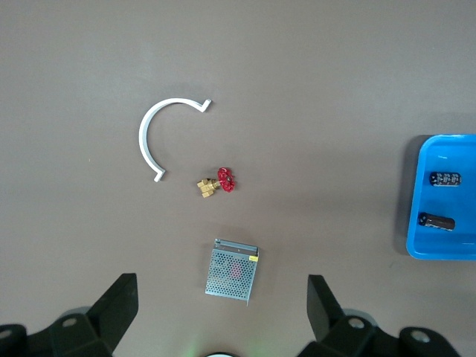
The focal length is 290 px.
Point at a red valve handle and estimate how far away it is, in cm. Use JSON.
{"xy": [225, 178], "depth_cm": 57.6}
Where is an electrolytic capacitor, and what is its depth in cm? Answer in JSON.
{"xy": [427, 219], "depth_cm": 59.8}
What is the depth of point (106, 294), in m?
0.13
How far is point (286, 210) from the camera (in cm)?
62.8
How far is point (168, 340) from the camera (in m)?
0.71
